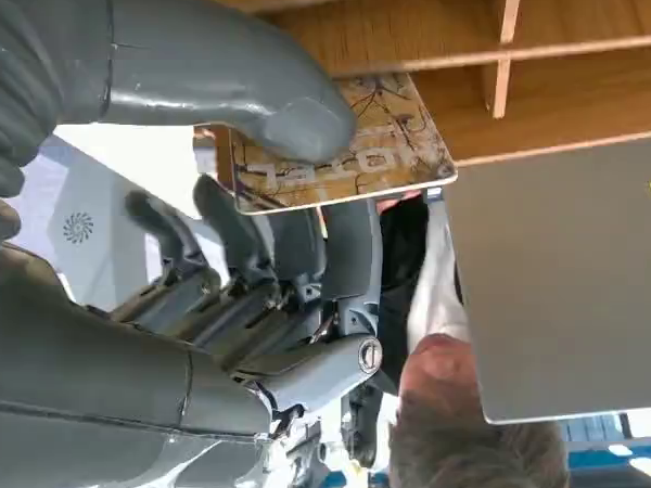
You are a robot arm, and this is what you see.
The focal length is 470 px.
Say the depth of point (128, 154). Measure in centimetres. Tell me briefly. The depth is 44 centimeters.
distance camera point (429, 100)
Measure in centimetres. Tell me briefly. Its depth is about 16 centimeters.
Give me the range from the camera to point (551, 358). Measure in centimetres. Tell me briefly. 29 centimeters or so.
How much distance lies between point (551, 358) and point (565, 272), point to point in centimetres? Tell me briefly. Around 6 centimeters, point to point.
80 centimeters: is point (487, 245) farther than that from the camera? no
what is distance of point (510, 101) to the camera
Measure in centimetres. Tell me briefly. I'd estimate 16 centimeters.
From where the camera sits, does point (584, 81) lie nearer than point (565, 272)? yes
